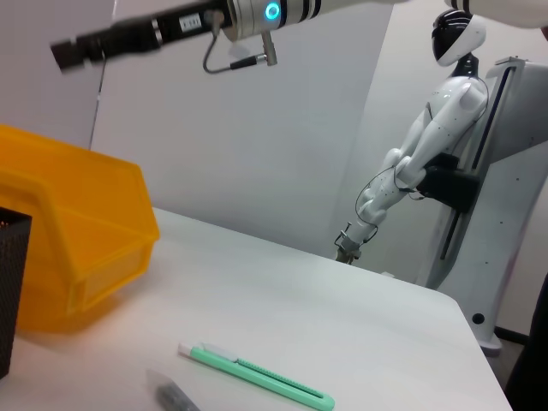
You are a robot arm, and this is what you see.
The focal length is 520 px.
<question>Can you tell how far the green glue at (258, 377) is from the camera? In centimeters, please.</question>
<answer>39.8cm</answer>
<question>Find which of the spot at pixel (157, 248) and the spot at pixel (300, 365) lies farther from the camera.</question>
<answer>the spot at pixel (157, 248)</answer>
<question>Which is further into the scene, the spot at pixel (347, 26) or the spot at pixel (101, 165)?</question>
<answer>the spot at pixel (347, 26)</answer>
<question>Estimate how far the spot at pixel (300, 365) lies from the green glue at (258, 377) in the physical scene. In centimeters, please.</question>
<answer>6.3cm</answer>
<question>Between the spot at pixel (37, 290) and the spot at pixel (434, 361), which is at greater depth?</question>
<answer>the spot at pixel (434, 361)</answer>
